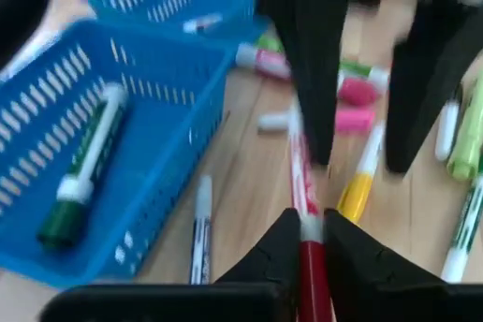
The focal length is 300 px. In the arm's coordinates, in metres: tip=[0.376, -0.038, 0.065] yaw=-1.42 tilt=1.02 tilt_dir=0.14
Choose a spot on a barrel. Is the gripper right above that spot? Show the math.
Barrel: at (304, 187)
Going straight down, the gripper lands at: (303, 286)
Error right in the image ≈ -0.003 m
Error up in the image ≈ 0.013 m
Image right, in the arm's axes = (cos(yaw), sin(yaw)) = (cos(-1.42), sin(-1.42)) = (0.150, -0.989)
Image up, in the arm's axes = (-sin(yaw), cos(yaw)) = (0.989, 0.150)
Move = error right × image right + error up × image up = -0.003 × (0.150, -0.989) + 0.013 × (0.989, 0.150) = (0.012, 0.005) m
New position = tip + move = (0.376, -0.038) + (0.012, 0.005) = (0.388, -0.033) m
Length of the move = √(0.012² + 0.005²) = 0.013 m
Lined up (within 0.02 m)? 0.013 < 0.02, so yes
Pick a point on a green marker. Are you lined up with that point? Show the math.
Green marker: at (81, 168)
Going straight down, the gripper lands at: (303, 286)
Error right in the image ≈ -0.132 m
Error up in the image ≈ 0.059 m
Image right, in the arm's axes = (cos(yaw), sin(yaw)) = (cos(-1.42), sin(-1.42)) = (0.150, -0.989)
Image up, in the arm's axes = (-sin(yaw), cos(yaw)) = (0.989, 0.150)
Move = error right × image right + error up × image up = -0.132 × (0.150, -0.989) + 0.059 × (0.989, 0.150) = (0.039, 0.139) m
New position = tip + move = (0.376, -0.038) + (0.039, 0.139) = (0.415, 0.101) m
Length of the move = √(0.039² + 0.139²) = 0.144 m
Lined up (within 0.02 m)? 0.144 ≥ 0.02, so no
